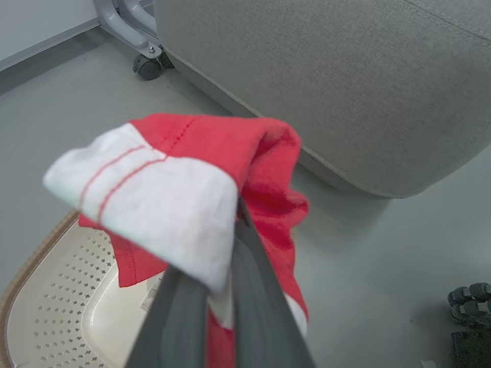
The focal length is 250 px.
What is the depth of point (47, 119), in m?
0.544
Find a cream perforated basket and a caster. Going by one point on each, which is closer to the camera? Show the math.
Cream perforated basket: pixel (67, 317), depth ≈ 31.1 cm
Caster: pixel (147, 68), depth ≈ 59.8 cm
Compare the depths: 31.1 < 59.8
Closer to the camera: cream perforated basket
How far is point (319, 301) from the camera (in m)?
0.394
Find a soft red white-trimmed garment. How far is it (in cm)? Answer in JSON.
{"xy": [154, 183], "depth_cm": 6.9}
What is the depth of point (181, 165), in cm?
7.4
